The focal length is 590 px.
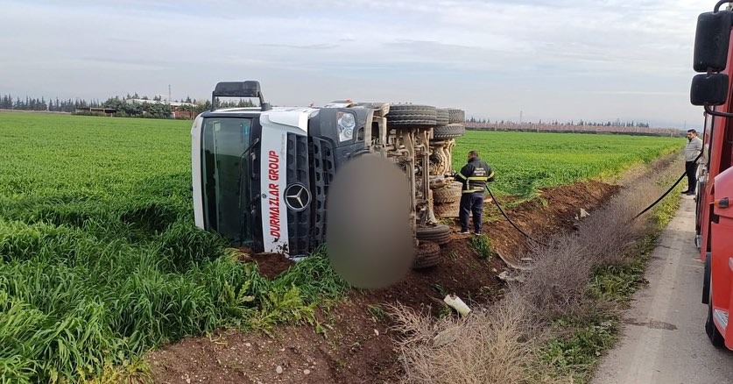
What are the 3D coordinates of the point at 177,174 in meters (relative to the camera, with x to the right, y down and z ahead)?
(-5.06, -0.46, 15.82)

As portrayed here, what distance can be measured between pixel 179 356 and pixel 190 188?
8.03 m

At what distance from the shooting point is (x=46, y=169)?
624 inches

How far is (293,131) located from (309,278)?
1.51 meters

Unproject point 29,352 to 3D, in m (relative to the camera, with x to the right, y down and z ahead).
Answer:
(-2.06, 0.98, 3.62)

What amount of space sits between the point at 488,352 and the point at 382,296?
2261 millimetres

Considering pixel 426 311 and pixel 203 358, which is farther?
pixel 426 311

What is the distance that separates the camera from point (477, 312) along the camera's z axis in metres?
6.18

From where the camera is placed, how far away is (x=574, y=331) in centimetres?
583

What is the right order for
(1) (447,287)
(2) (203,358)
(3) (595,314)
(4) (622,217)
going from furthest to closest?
(4) (622,217), (1) (447,287), (3) (595,314), (2) (203,358)

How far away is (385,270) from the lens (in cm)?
647

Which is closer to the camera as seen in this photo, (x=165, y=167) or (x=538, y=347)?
(x=538, y=347)

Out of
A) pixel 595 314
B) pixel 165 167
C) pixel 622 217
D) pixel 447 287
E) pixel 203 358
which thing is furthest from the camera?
pixel 165 167

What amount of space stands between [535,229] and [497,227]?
4.24ft

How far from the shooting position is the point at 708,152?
26.6 feet

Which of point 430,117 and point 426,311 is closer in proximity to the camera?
point 426,311

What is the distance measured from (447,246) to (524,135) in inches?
2598

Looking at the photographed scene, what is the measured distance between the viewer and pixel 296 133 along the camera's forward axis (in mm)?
6117

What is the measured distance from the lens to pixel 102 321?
4121 mm

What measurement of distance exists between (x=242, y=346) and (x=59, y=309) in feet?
4.56

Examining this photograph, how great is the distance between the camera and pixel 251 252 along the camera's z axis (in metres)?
6.50

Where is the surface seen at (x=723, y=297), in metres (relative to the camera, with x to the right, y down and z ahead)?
(2.71, 0.80, 4.48)

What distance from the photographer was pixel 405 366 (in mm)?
4684
